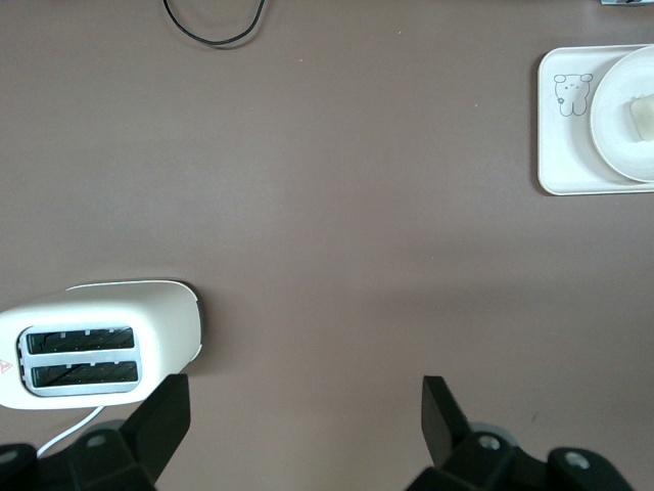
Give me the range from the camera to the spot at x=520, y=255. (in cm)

around 62.8 centimetres

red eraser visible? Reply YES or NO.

NO

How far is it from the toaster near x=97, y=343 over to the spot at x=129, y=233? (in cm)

around 18.7 centimetres

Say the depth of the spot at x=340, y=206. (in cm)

around 61.8 centimetres

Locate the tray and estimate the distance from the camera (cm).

x=567, y=123, 60.9 centimetres

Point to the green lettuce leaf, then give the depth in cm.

not found

